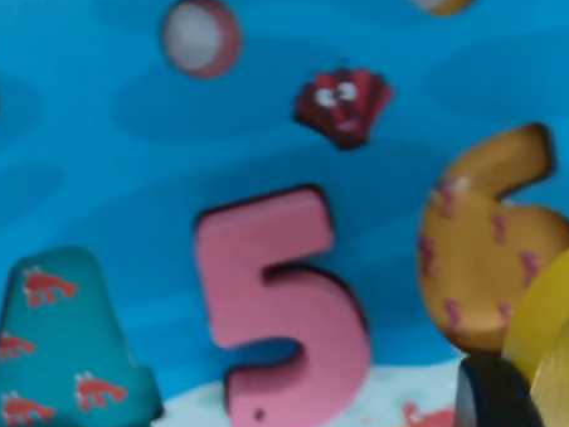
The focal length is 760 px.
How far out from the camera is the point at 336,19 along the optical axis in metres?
0.12

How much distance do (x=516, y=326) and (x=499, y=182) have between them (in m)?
0.03

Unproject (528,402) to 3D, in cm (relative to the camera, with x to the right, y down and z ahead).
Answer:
(3.1, 2.4, 9.7)

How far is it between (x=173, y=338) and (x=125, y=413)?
1.7 cm

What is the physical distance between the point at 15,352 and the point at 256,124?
0.06 meters

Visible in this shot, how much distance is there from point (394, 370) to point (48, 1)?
83 mm

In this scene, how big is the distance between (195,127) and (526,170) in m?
0.06

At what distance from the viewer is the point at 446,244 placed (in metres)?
0.13

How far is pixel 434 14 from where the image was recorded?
0.12 meters

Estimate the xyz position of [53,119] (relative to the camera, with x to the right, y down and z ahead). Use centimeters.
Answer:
(-3.6, -1.5, 12.3)

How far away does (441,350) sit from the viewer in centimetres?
13.5

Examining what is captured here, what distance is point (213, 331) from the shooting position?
123 mm

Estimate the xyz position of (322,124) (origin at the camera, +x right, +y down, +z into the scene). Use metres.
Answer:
(0.006, -0.015, 0.125)

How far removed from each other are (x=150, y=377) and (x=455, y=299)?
0.05m

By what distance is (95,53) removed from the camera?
0.397ft

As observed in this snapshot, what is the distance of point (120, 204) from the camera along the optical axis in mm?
126

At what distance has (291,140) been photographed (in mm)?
125

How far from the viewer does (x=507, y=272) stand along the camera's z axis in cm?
13.1
